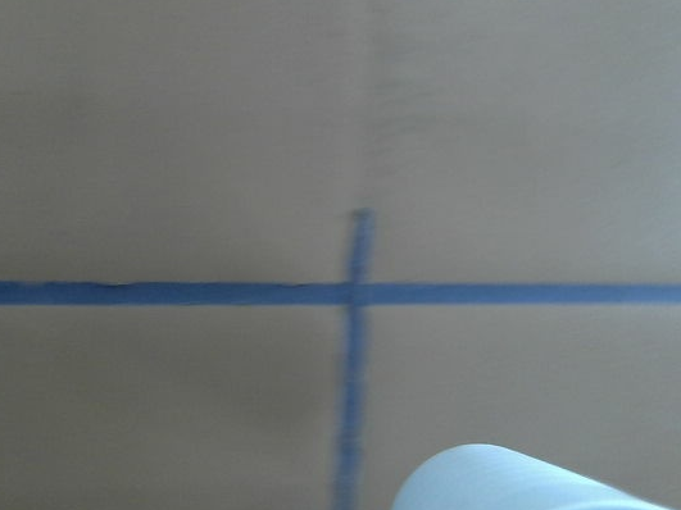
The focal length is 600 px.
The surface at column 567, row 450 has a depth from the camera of 11.6 inches.
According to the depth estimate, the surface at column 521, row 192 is 11.7 inches from the camera.
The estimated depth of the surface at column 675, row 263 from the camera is 12.3 inches.
